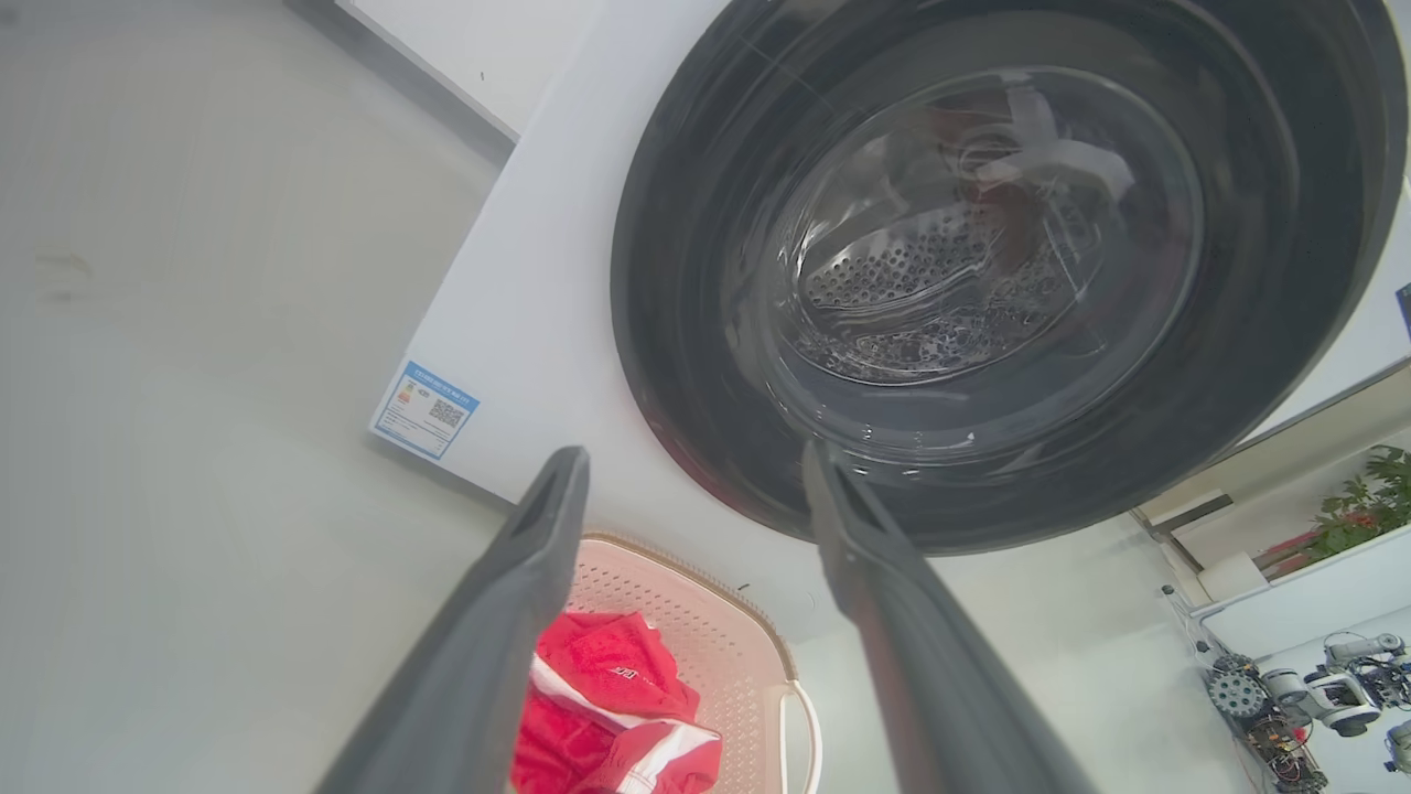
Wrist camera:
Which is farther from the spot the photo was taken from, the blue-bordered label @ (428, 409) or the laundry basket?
laundry basket
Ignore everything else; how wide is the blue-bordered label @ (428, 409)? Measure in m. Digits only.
0.066
